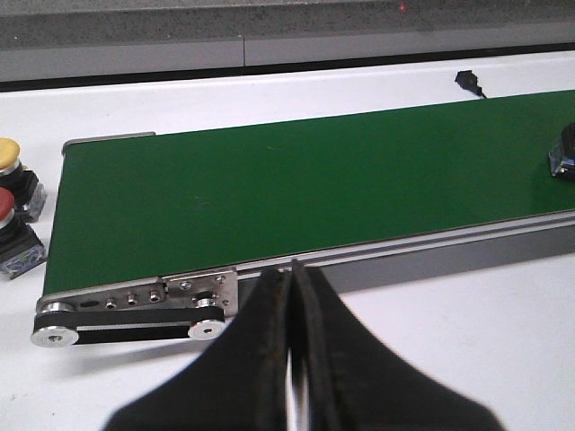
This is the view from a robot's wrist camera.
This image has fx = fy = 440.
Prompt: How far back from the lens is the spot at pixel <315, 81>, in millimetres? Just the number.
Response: 583

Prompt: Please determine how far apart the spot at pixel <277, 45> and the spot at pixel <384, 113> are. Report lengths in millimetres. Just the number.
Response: 202

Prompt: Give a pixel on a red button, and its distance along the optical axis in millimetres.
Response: <8, 202>, 337 millimeters

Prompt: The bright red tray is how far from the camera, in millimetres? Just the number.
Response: Can't see any bright red tray.

